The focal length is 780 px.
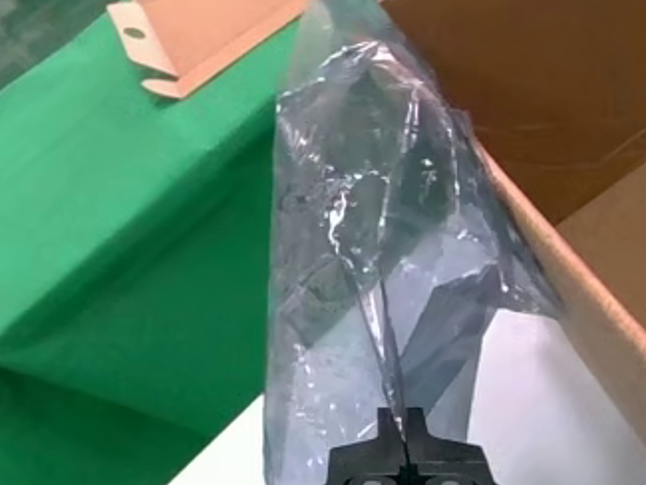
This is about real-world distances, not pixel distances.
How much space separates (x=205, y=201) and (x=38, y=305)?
163 millimetres

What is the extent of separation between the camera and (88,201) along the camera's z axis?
75.6 cm

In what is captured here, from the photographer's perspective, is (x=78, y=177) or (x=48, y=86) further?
(x=48, y=86)

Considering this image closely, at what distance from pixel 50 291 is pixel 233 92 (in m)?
0.242

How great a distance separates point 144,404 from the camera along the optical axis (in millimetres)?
754

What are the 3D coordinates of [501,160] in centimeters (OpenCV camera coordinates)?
(8.2, -3.8, 35.3)

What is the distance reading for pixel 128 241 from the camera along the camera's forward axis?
0.691m

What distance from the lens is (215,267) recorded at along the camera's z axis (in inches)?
28.74

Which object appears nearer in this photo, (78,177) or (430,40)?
(430,40)

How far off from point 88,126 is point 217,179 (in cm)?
26.5

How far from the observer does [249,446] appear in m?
0.436

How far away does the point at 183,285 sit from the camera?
2.376 ft

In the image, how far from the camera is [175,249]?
2.330ft

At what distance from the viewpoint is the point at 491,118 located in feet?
1.114

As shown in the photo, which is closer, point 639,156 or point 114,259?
point 639,156

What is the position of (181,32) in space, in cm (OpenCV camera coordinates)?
(-16.1, -24.0, 88.2)

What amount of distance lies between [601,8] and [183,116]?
20.21 inches

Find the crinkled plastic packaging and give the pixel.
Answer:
(368, 215)
